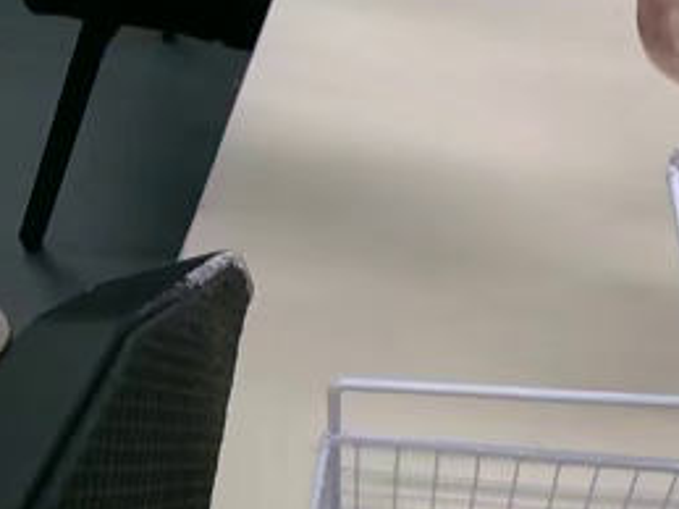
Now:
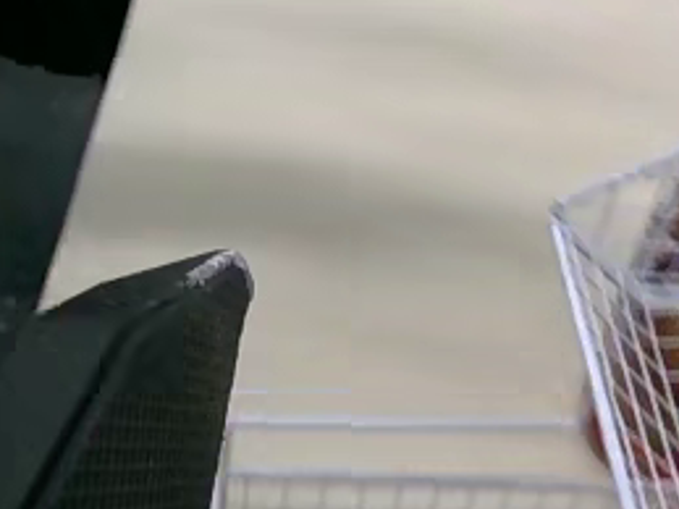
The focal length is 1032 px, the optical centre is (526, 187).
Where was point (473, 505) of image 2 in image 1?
[599, 484]
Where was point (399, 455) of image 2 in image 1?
[528, 427]
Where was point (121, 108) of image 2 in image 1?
[266, 82]
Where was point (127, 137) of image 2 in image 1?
[270, 99]
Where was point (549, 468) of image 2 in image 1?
out of view
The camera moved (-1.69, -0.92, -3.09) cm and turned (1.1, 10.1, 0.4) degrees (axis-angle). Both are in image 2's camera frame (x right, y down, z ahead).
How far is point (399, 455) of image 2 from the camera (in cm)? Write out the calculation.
Match in image 1: (528, 427)
Lens distortion: small
Without the rotation = (528, 427) rotated by (-1.1, -10.1, -0.4) degrees = (346, 452)
Shift in x = 346 − 399 = -53 px
Pixels from centre = 346 − 526 = -180 px
Depth = (focal length × move right − pixels from centre × move ahead) / shift = (1032 × (-1.69) − (-180) × (-3.09)) / (-53) = (-1744.08 − 556.2) / (-53) = -2300.28 / (-53) = 43.4 cm
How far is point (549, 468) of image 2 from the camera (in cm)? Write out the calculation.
Match in image 1: out of view, so can't triangulate
Depth by eye ≈ 43.6 cm
